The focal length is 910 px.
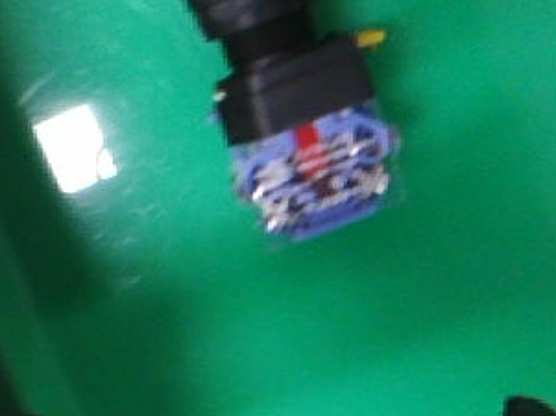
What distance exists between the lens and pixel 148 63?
0.717 ft

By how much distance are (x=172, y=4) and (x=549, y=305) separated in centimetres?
12.0

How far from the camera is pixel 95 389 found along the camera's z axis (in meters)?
0.22

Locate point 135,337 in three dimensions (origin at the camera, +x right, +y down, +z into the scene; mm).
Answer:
(-35, 32, 224)

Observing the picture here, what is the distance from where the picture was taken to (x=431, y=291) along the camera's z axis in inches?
9.01

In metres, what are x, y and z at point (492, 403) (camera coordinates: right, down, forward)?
(0.055, 0.050, 0.233)

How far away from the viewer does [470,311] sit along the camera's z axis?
23.0 cm

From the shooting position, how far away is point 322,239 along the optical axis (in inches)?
8.88

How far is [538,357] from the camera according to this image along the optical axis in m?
0.23

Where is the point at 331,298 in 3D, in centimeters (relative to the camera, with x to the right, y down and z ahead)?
(1.3, 2.3, 22.7)

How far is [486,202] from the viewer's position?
0.23m

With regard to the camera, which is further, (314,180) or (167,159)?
(167,159)

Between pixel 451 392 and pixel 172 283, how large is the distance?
7.6 cm

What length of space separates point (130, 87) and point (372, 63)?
59 mm

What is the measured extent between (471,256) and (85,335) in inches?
3.86

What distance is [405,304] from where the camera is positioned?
0.23m

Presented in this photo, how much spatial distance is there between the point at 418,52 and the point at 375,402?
0.09m

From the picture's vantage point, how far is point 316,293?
0.744 feet

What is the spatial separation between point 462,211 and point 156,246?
7.7 cm

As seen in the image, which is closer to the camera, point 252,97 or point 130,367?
point 252,97

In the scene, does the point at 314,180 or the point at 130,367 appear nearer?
the point at 314,180
